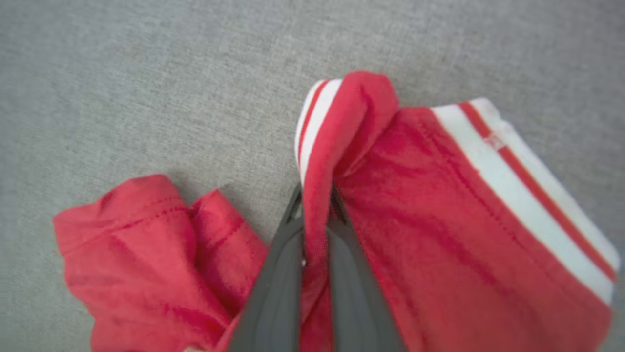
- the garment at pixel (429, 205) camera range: 90 mm
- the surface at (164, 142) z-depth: 107 mm
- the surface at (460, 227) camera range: 89 mm
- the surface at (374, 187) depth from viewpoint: 93 mm
